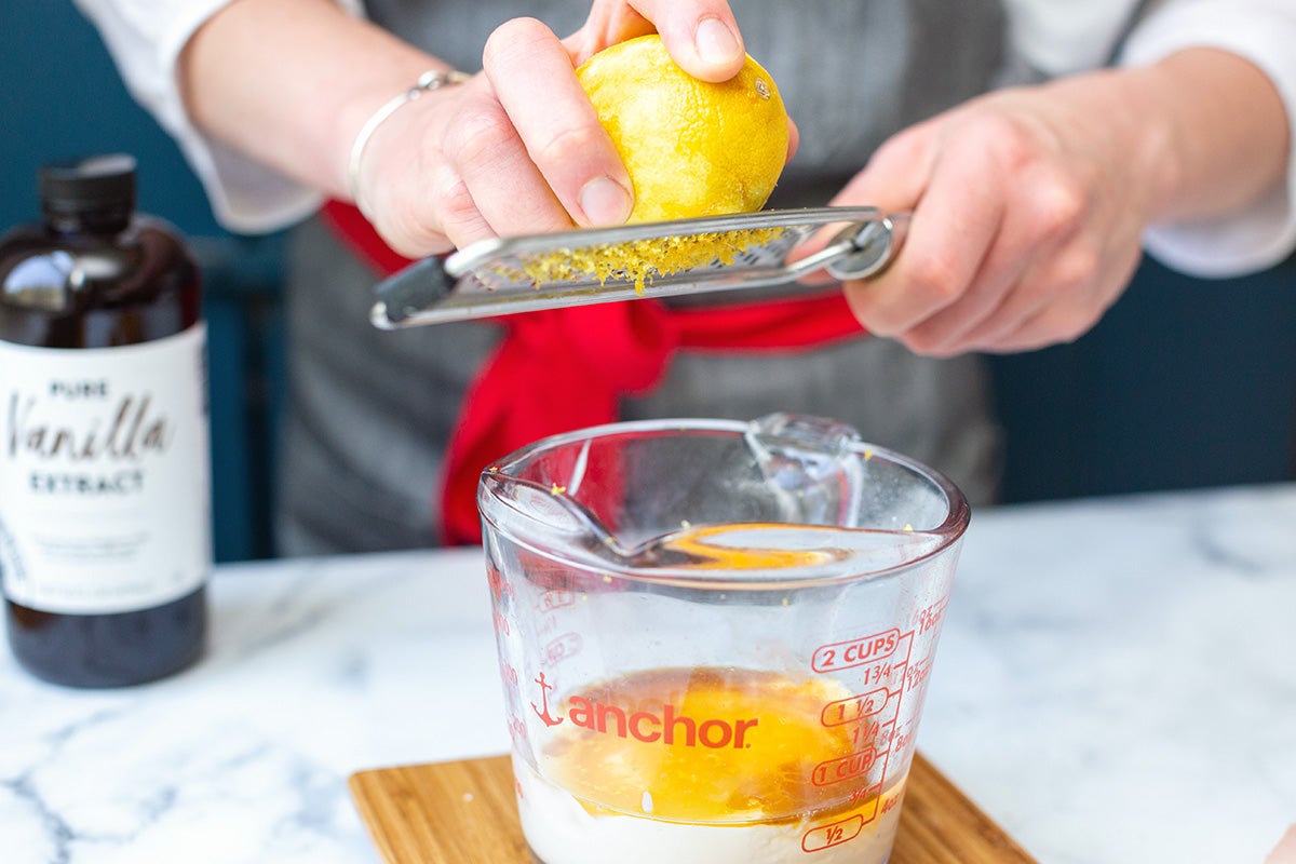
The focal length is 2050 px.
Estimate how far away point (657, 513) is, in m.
0.653
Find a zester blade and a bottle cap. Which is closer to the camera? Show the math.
Zester blade: at (635, 261), depth ≈ 53.9 cm
Bottle cap: at (89, 183), depth ≈ 67.2 cm
Compare the depths: 53.9 < 67.2
Closer: zester blade
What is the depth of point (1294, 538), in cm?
88.9
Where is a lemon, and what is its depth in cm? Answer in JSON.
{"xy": [688, 130], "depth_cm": 53.8}
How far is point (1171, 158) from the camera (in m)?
0.781
